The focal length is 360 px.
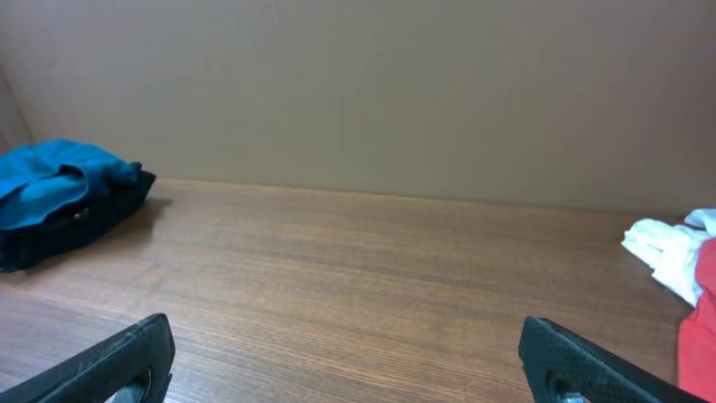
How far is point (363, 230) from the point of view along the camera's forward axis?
1.772ft

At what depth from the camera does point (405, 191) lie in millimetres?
638

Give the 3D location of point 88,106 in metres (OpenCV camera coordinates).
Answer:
(-0.581, -0.205, 0.785)

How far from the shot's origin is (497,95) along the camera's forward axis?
527 millimetres

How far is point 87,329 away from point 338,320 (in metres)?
0.262

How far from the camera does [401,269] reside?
447 millimetres

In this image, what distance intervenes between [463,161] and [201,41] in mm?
496

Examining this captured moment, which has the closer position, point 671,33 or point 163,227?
point 671,33

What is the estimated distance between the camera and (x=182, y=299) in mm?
412

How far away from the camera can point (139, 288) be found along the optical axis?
1.424ft

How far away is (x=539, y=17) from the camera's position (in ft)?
1.544

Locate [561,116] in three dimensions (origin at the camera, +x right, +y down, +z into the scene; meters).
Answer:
(0.294, -0.119, 0.513)

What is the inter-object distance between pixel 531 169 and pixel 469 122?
0.397 ft

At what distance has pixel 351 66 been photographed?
0.572 metres

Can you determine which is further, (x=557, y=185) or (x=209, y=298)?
(x=557, y=185)

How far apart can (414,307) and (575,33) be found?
407mm

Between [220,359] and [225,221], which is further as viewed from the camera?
[225,221]

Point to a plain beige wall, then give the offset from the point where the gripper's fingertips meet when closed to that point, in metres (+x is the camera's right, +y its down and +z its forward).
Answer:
(369,91), offset (0.024, -0.209, 0.485)
